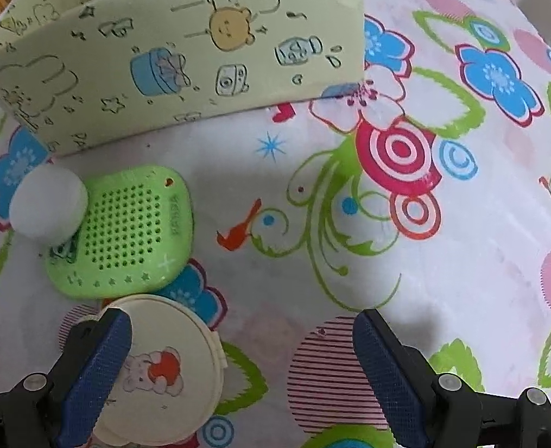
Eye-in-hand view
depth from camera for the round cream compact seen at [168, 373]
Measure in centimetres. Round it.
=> around 13 centimetres
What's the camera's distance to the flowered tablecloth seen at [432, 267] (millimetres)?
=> around 155 millimetres
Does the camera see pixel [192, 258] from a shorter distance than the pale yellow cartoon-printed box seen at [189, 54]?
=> no
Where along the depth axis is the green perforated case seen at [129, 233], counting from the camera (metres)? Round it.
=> around 0.16 metres
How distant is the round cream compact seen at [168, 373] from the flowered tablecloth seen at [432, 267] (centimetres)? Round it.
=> around 14 centimetres
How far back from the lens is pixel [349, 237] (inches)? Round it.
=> around 6 inches
